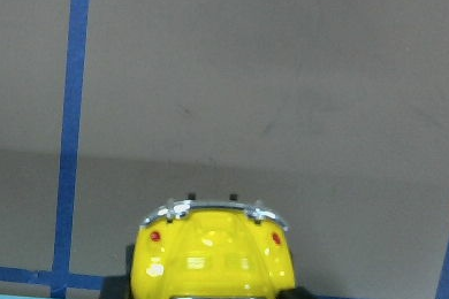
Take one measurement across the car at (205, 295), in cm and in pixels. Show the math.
Real span: about 3.9 cm
Edge pixels: (131, 293), (275, 297)
Span in pixels = sqrt((275 - 131)^2 + (297 - 293)^2) = 144 px
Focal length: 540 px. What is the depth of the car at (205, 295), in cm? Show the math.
Depth = focal length * real span / span in pixels = 540 * 3.9 / 144 = 14.6 cm
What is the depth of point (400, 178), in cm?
31.9
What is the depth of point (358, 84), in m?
0.307
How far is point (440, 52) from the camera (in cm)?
30.4
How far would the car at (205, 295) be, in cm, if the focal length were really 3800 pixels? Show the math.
Depth = focal length * real span / span in pixels = 3800 * 3.9 / 144 = 102.9 cm
